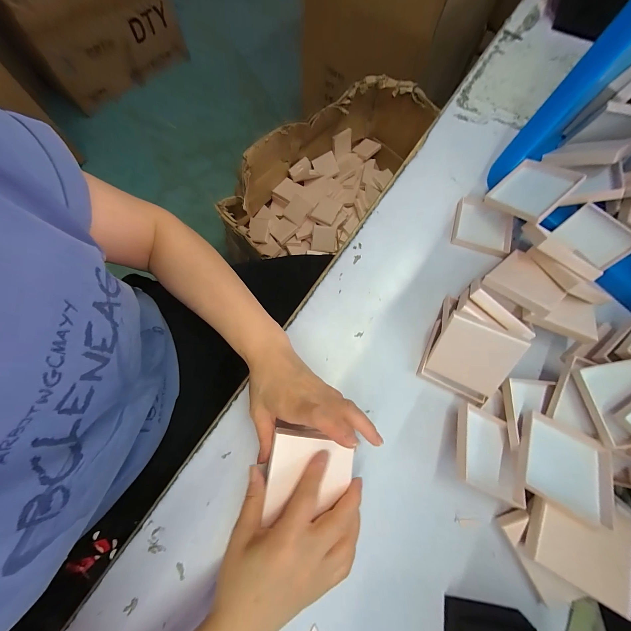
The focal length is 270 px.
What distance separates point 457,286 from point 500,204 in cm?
12.3

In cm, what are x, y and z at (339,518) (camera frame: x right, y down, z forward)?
(2.0, 17.1, 22.5)

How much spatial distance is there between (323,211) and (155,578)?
878 millimetres

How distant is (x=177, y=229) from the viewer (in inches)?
11.37

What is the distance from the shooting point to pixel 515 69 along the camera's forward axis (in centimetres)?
50.2

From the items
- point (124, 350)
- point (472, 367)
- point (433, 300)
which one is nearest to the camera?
point (124, 350)

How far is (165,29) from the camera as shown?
4.501ft

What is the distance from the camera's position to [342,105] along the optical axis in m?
0.81

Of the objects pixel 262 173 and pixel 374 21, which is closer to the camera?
pixel 262 173

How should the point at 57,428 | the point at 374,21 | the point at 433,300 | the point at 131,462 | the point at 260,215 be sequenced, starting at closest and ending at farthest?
the point at 57,428
the point at 131,462
the point at 433,300
the point at 260,215
the point at 374,21

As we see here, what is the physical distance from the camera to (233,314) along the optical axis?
0.28 metres

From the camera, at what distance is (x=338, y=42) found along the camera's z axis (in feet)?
4.14

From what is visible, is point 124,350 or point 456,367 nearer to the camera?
point 124,350

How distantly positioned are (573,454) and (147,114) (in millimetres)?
2110

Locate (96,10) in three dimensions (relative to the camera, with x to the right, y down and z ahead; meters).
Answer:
(-1.028, -1.432, 1.253)

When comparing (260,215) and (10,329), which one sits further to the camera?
(260,215)

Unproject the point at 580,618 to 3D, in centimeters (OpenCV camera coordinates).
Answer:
(25.6, 29.2, 25.7)

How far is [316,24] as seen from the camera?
121.0 centimetres

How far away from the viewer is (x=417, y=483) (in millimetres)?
293

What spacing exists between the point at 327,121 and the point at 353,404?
2.999ft

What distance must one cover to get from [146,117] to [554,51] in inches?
70.38

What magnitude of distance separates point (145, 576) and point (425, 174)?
596mm

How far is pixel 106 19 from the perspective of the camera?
1.28m
